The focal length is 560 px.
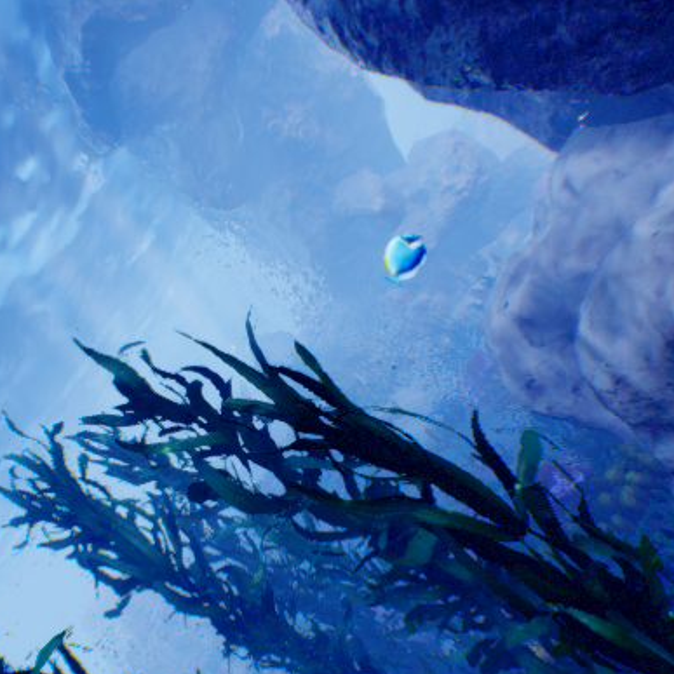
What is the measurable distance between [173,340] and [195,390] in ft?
221

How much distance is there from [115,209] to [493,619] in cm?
2261

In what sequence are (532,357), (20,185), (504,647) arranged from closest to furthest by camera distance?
(504,647) → (532,357) → (20,185)

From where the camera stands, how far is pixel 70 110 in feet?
49.2

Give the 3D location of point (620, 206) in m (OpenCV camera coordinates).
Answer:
(3.07, -1.37, 6.99)

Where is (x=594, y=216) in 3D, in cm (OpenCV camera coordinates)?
(290, -130, 721)

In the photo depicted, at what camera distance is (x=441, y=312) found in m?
18.7

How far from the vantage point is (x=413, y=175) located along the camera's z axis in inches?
810

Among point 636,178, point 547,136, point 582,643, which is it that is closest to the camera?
point 582,643

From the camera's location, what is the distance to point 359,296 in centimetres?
2293

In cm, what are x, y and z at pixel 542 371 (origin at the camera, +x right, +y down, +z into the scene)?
(256, 51, 759)

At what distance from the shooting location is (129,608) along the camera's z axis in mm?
20958

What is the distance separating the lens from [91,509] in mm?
4867

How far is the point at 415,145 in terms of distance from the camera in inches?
952

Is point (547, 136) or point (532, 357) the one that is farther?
point (547, 136)

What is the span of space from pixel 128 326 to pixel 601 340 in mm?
36166

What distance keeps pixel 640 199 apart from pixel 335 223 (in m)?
15.4

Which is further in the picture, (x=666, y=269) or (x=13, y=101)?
(x=13, y=101)

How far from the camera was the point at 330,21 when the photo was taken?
5.51 metres

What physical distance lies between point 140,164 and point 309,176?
21.8 feet

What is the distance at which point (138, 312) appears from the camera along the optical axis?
38.2 meters

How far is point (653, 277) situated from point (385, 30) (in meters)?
2.97
